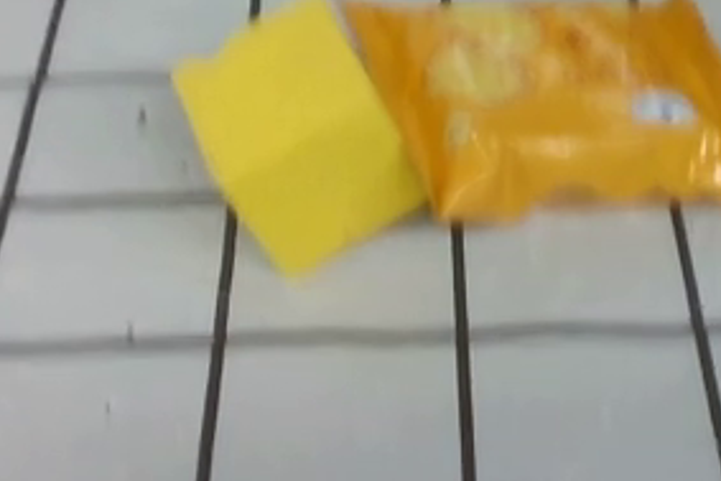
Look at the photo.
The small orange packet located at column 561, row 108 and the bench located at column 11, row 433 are 13 cm apart.
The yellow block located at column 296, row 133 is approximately 4 cm in width.
